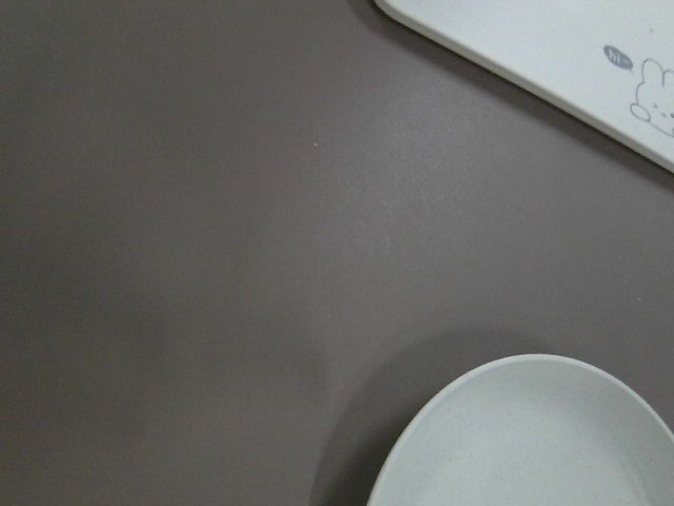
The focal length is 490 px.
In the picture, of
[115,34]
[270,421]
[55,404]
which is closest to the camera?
[55,404]

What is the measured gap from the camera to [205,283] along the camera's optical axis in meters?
0.22

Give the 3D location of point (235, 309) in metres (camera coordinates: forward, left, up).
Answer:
(0.225, 0.047, -0.025)

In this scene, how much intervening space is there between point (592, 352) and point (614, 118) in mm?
169

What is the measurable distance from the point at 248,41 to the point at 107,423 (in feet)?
0.66

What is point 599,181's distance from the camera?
0.33m

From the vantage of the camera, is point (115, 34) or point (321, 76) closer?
point (115, 34)

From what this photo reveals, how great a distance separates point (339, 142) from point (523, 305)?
13.8 cm

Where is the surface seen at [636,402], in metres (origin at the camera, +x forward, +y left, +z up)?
(0.251, -0.154, -0.075)

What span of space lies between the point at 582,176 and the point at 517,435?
175 millimetres

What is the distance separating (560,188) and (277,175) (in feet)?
0.60

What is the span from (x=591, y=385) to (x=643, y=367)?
7.1 centimetres

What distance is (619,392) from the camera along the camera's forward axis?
0.822 feet

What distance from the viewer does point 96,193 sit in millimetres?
218

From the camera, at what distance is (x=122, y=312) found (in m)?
0.21

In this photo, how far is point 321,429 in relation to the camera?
0.22m

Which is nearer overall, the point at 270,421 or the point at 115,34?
the point at 270,421

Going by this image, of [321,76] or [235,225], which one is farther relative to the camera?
[321,76]

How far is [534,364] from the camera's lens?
240mm

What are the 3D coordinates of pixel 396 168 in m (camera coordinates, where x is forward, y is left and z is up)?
(0.274, -0.033, 0.049)

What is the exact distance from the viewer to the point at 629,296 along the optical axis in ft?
1.01

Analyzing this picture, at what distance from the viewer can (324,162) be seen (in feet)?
0.85

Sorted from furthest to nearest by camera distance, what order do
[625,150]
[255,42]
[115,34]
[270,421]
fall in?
[625,150]
[255,42]
[115,34]
[270,421]
